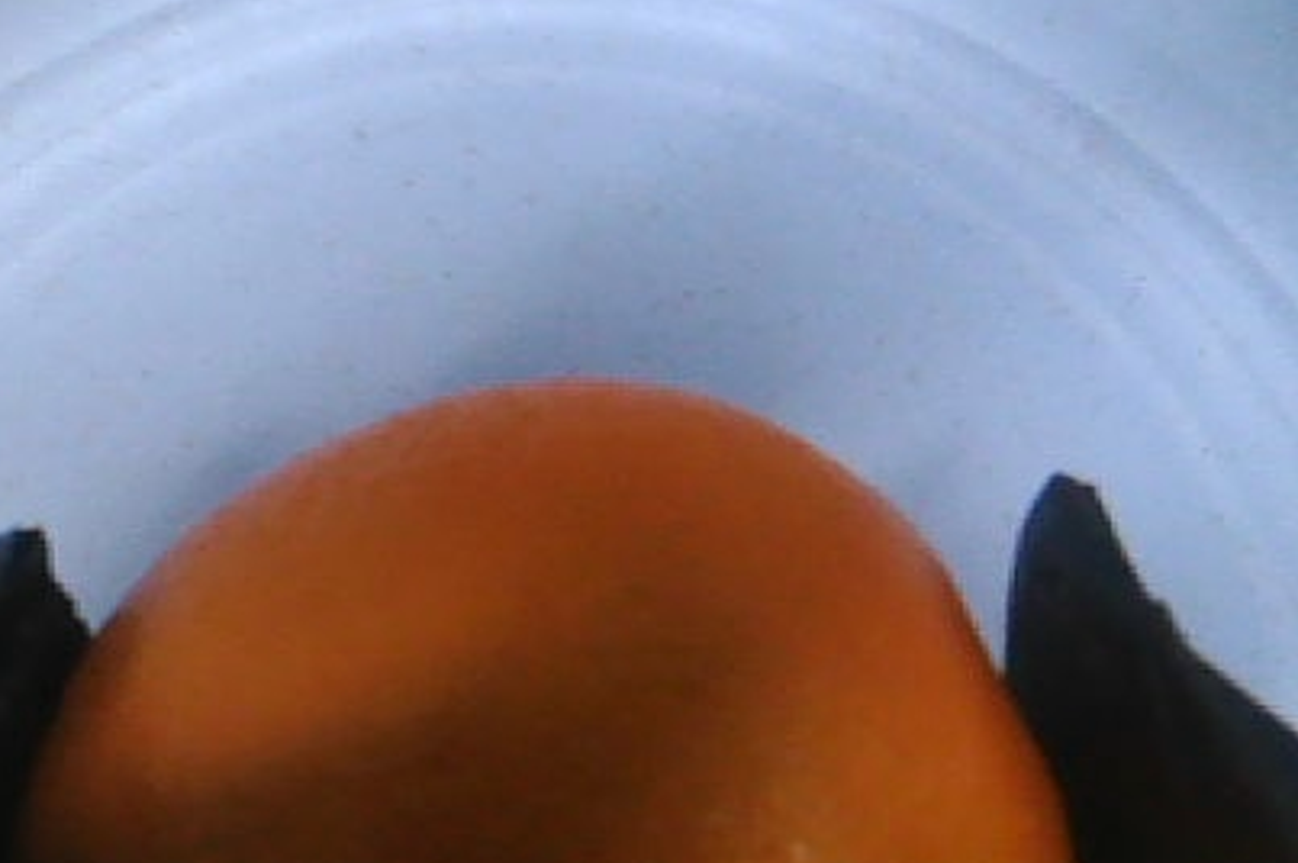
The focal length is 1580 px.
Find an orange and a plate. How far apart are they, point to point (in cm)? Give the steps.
Orange: at (555, 742), depth: about 8.7 cm
Plate: at (310, 75), depth: about 18.2 cm
Difference in the image plane: about 6.0 cm
Depth difference = 18.2 - 8.7 = 9.5 cm
Distance = sqrt(difference in the image plane^2 + depth difference^2) = sqrt(6.0^2 + 9.5^2) = 11.2 cm
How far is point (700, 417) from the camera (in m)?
0.110
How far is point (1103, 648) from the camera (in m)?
0.102
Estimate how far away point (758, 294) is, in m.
0.180
